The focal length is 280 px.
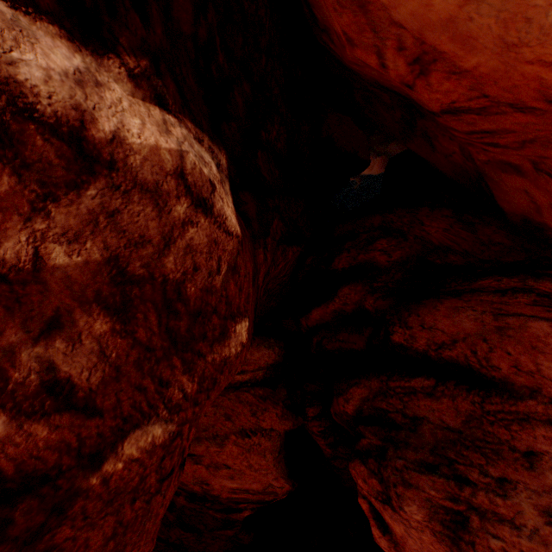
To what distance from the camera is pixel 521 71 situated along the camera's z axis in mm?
2963

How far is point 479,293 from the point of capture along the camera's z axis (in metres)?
5.71

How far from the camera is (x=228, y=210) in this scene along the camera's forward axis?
15.2ft

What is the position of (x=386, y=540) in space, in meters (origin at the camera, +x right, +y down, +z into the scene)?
(2.49, 5.93, 6.20)

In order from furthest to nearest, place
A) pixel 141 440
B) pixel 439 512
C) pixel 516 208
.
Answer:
pixel 516 208 > pixel 439 512 > pixel 141 440

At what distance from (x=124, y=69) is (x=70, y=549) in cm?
517

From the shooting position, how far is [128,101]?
317 cm

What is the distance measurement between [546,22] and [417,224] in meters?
4.97

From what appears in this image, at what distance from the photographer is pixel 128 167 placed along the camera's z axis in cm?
291

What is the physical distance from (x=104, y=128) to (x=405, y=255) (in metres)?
6.69

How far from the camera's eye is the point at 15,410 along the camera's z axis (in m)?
2.11

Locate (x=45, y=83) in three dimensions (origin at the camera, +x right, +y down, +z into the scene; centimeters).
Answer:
(-191, -160, 229)

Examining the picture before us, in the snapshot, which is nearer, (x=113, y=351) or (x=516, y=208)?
(x=113, y=351)

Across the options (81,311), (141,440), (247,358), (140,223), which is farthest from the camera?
(247,358)

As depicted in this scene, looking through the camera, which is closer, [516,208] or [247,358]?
[516,208]

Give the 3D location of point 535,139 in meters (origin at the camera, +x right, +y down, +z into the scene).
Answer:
(3.63, -1.92, 3.87)

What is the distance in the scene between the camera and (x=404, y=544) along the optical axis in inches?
228

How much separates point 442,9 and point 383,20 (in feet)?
3.37

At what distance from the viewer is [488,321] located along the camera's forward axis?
5.38 metres

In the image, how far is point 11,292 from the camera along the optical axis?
2.05 m

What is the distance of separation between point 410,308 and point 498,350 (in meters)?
1.69

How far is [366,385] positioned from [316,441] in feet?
15.5

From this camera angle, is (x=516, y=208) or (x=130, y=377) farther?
(x=516, y=208)
